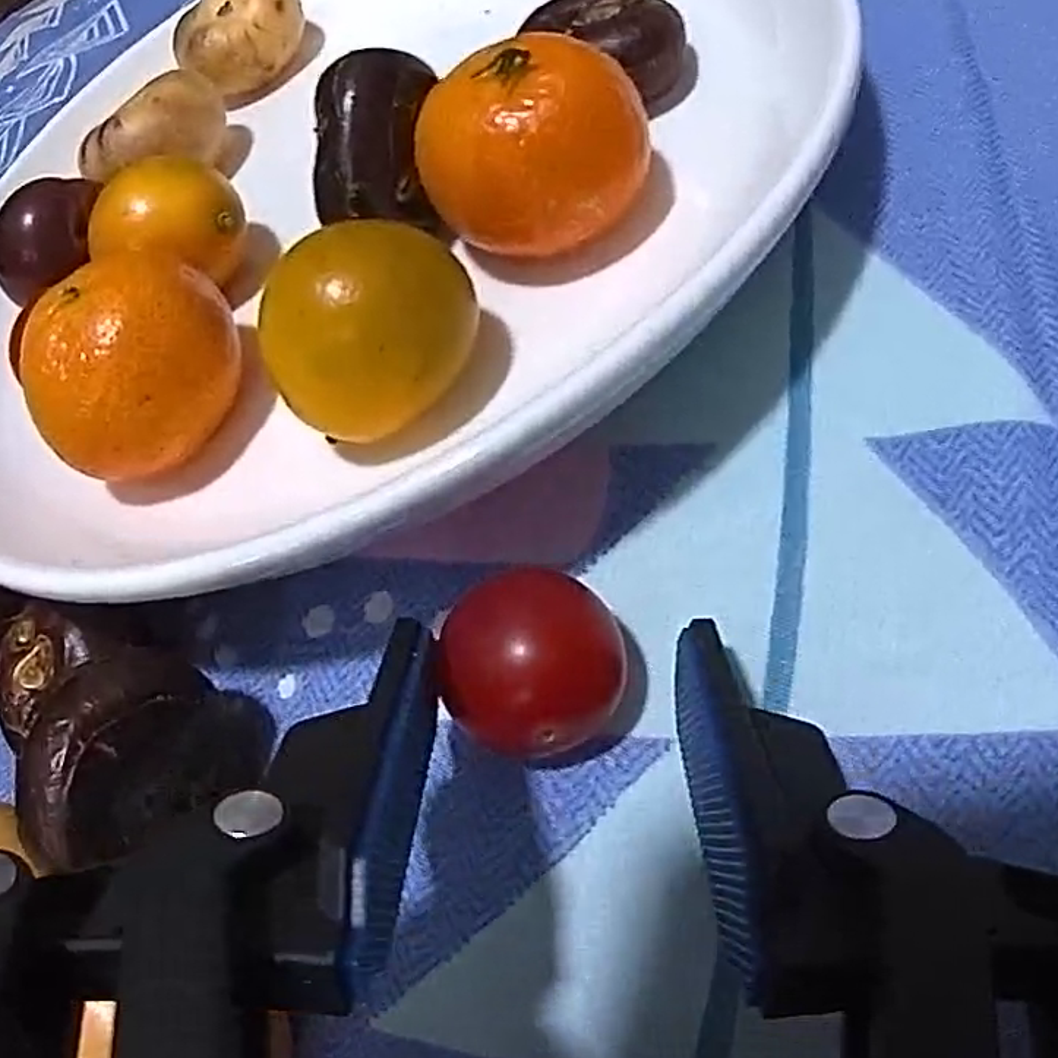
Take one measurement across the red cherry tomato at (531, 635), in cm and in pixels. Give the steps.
Physical span ≈ 2.6 cm
Edges: (531, 568), (531, 758)
Span in the image = 758 − 568 = 190 px
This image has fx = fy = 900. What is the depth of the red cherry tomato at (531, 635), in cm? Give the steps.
Depth = focal length × physical span ÷ span in the image = 900 × 2.6 ÷ 190 = 12.3 cm
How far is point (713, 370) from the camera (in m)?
0.16
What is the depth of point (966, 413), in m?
0.14
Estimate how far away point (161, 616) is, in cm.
16.4
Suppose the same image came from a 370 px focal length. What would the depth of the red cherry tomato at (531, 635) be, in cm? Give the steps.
Depth = focal length × physical span ÷ span in the image = 370 × 2.6 ÷ 190 = 5.1 cm
